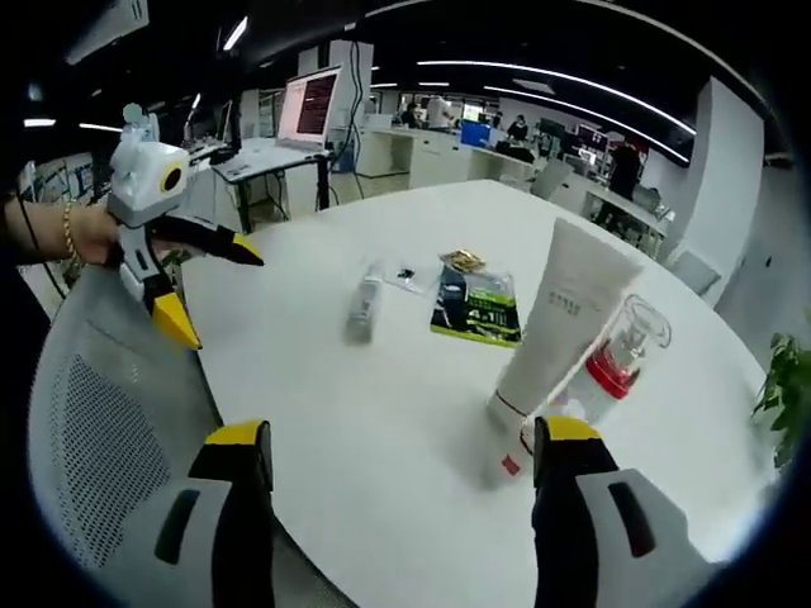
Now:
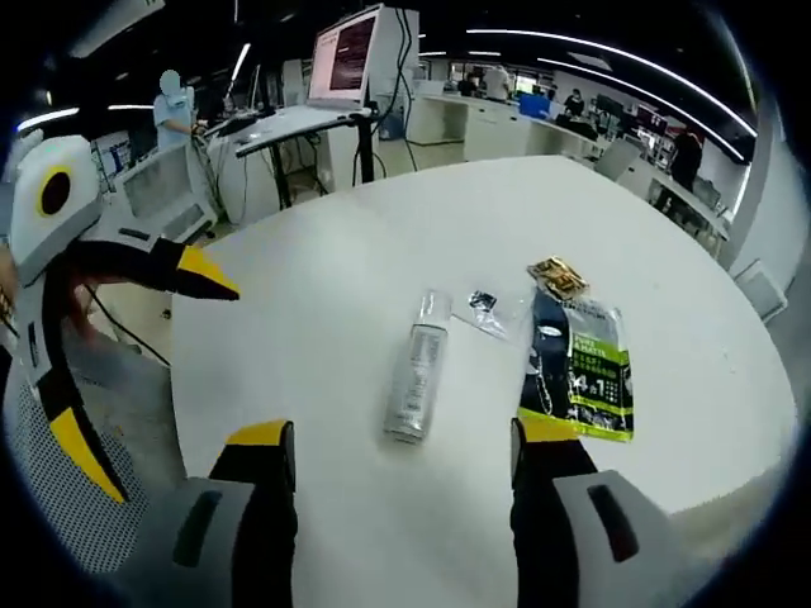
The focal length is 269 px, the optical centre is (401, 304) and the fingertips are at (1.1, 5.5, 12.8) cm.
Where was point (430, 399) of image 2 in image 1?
[372, 315]
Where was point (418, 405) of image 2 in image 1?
[366, 314]
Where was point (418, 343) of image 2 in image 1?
[364, 290]
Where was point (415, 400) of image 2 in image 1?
[363, 312]
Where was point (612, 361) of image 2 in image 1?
[501, 303]
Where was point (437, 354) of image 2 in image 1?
[375, 292]
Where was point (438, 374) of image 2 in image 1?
[376, 302]
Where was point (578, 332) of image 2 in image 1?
[473, 288]
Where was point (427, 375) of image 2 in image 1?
[371, 302]
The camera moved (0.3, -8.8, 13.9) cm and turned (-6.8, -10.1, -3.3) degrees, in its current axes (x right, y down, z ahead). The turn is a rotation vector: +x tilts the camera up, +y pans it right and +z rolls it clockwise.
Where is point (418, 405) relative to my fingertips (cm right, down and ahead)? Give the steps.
In image 1: (366, 314)
Lens distortion: small
Corrected for the turn = (366, 314) rotated by (6.8, 10.1, 3.3) degrees = (414, 281)
Shift in y = 281 − 405 = -124 px
Pixels from centre = 281 − 304 = -23 px
Depth = (focal length × move down − pixels from centre × move ahead) ÷ shift = (269 × (-8.8) − (-23) × 13.9) ÷ (-124) = (-2367.2 − (-319.7)) ÷ (-124) = -2047.5 ÷ (-124) = 16.5 cm
Right of the camera ≈ 1.1 cm
Down from the camera ≈ 6.6 cm
Offset = (right, down, depth) − fingertips = (1.1, 6.6, 16.5) − (1.1, 5.5, 12.8) = (0.0, 1.1, 3.7) cm
Between the fingers? no
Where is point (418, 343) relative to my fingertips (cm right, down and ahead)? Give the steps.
In image 1: (364, 290)
Lens distortion: small
Corrected for the turn = (364, 290) rotated by (6.8, 10.1, 3.3) degrees = (413, 257)
Shift in y = 257 − 343 = -86 px
Pixels from centre = 257 − 304 = -47 px
Depth = (focal length × move down − pixels from centre × move ahead) ÷ shift = (269 × (-8.8) − (-47) × 13.9) ÷ (-86) = (-2367.2 − (-653.3)) ÷ (-86) = -1713.9 ÷ (-86) = 19.9 cm
Right of the camera = (x − centre x) × depth ÷ focal length = (418 − 401) × 19.9 ÷ 269 = 1.3 cm
Down from the camera = (y − centre y) × depth ÷ focal length = (343 − 304) × 19.9 ÷ 269 = 2.9 cm
Offset = (right, down, depth) − fingertips = (1.3, 2.9, 19.9) − (1.1, 5.5, 12.8) = (0.2, -2.6, 7.1) cm
Between the fingers? no
